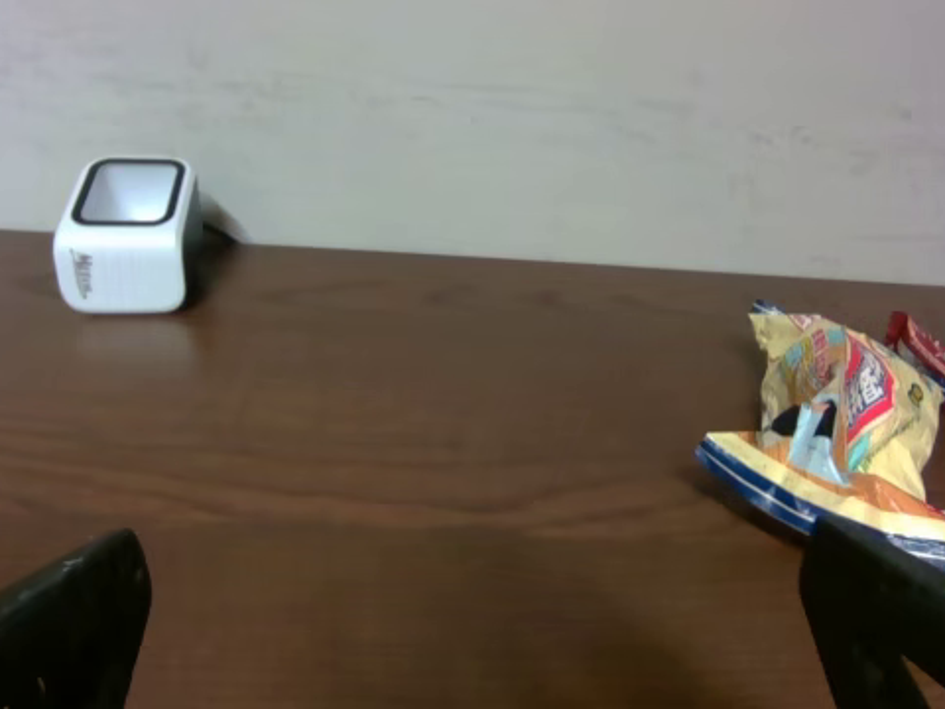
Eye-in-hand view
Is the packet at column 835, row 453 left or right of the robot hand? Right
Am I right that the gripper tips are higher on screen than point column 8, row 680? Yes
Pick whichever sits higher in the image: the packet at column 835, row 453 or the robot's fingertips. The packet at column 835, row 453
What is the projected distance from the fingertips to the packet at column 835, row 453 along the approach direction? 19.9 cm
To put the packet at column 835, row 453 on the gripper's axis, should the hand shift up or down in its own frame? Down
